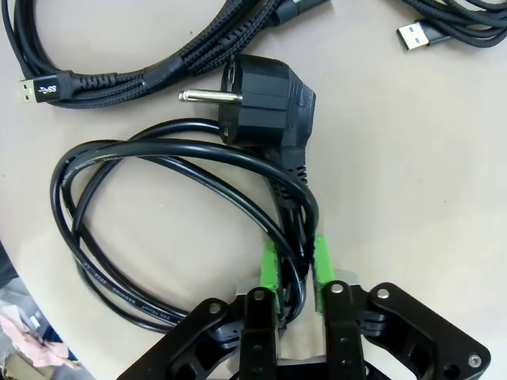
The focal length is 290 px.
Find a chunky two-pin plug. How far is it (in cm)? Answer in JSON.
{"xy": [266, 108], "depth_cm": 10.3}
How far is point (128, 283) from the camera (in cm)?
17.6
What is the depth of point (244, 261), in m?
0.168
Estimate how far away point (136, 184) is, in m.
0.151
